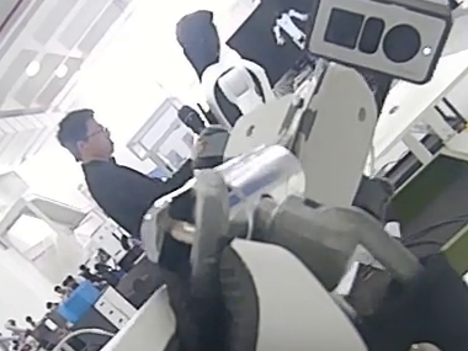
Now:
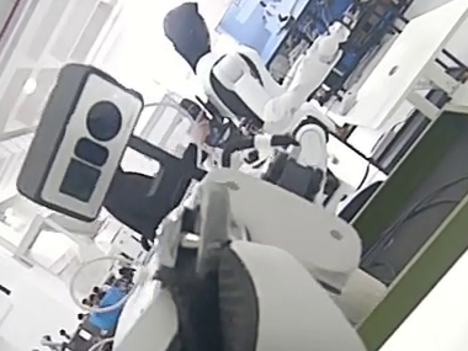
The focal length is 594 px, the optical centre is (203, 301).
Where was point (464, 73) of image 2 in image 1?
[461, 123]
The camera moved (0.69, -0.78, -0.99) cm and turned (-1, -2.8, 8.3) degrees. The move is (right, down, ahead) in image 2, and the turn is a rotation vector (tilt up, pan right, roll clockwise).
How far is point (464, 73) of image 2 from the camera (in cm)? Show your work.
Match in image 1: (461, 123)
Lens distortion: small
Without the rotation = (461, 123) rotated by (1, 2.8, -8.3) degrees = (468, 69)
Shift in x = 468 - 464 = 4 px, too small to triangulate
Depth: about 371.7 cm
